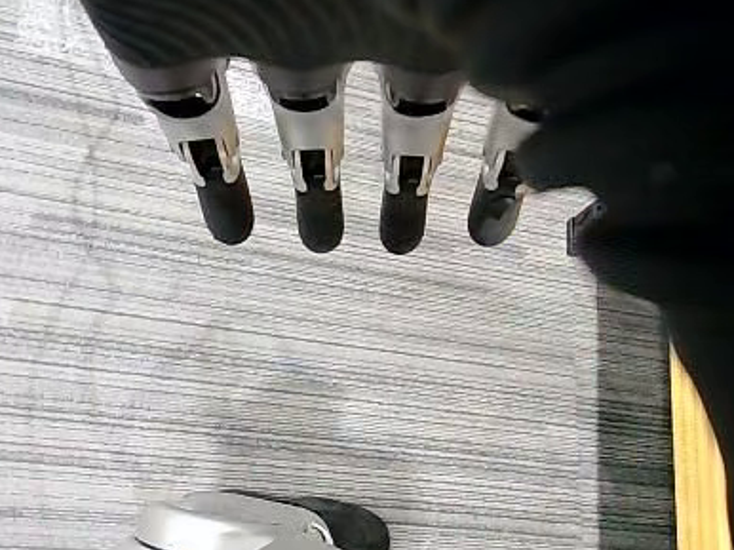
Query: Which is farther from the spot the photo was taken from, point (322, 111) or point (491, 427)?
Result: point (491, 427)
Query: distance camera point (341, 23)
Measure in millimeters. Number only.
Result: 86
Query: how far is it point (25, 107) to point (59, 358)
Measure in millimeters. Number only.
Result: 270
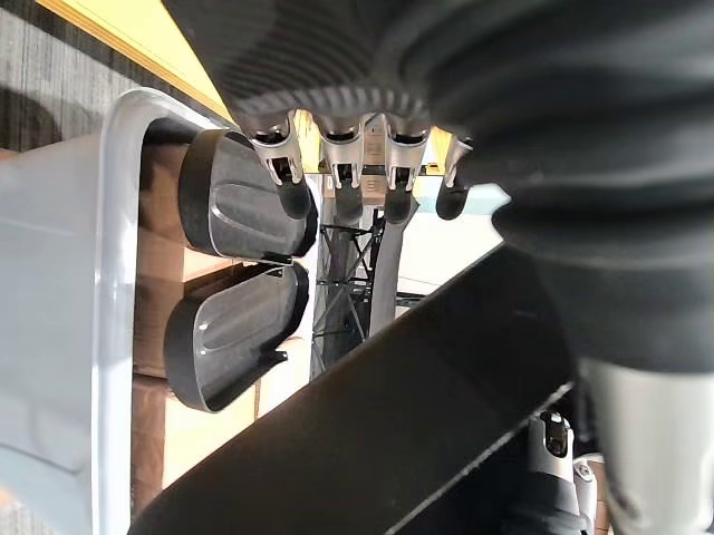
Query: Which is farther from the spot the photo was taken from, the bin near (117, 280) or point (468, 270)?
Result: bin near (117, 280)
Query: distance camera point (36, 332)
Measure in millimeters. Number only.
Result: 355
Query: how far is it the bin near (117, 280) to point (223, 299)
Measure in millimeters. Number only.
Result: 101
